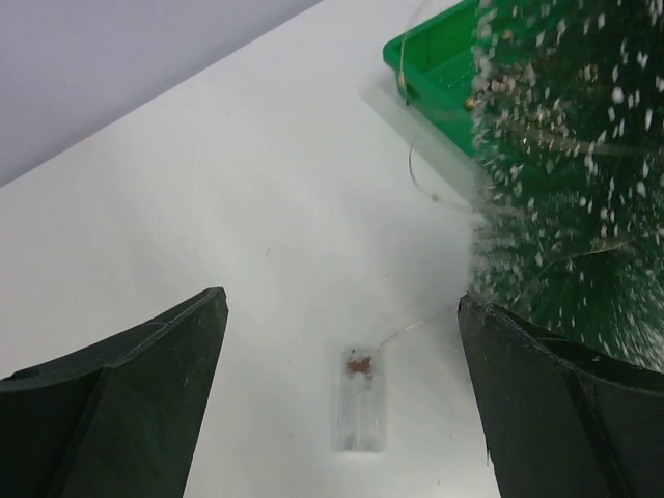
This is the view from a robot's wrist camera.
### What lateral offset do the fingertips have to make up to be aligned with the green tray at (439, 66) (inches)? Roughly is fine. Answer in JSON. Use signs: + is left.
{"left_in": -5}

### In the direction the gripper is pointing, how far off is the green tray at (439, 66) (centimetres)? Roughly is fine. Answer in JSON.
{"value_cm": 41}

